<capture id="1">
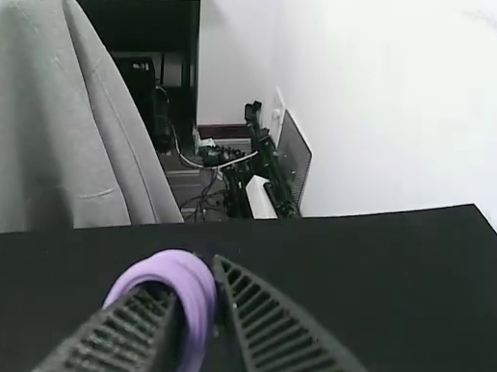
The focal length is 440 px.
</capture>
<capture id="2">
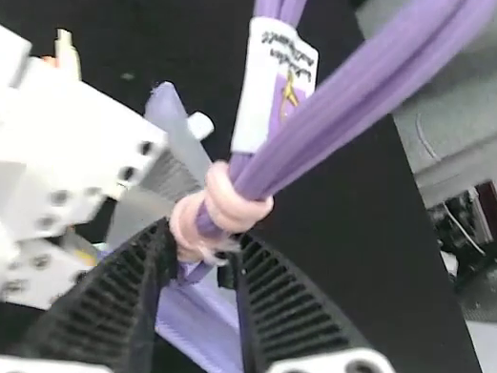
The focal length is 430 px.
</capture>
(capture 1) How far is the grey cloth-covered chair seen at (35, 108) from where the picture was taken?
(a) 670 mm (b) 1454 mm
a
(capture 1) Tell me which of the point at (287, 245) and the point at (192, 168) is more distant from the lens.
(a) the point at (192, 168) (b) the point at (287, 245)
a
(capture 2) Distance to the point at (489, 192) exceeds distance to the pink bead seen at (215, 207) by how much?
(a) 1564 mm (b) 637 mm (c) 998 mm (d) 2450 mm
a
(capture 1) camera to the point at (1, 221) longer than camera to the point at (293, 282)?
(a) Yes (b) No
a
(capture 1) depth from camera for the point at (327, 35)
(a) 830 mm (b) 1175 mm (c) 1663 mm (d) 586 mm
b
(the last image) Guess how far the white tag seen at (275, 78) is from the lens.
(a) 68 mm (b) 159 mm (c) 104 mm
c
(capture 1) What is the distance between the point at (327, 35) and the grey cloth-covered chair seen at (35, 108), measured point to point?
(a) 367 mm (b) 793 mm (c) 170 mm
b
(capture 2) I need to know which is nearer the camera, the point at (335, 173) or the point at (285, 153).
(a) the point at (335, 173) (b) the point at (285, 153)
b
